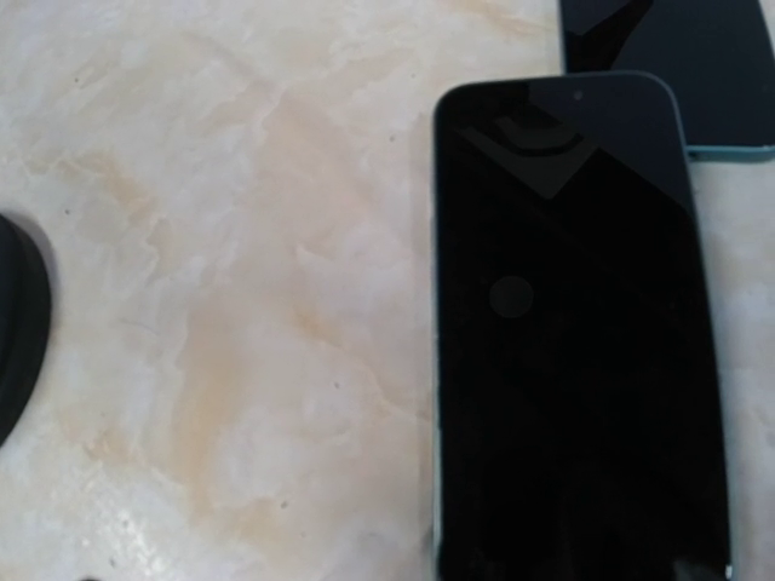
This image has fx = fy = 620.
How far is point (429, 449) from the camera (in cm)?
15.7
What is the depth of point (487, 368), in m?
0.150
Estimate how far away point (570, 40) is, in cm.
19.2
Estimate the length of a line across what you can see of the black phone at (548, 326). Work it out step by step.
Real span ≈ 6.8 cm
Edges: (438, 327), (710, 326)
Apparent span = √((710 - 438)² + (327 - 326)²) = 272 px
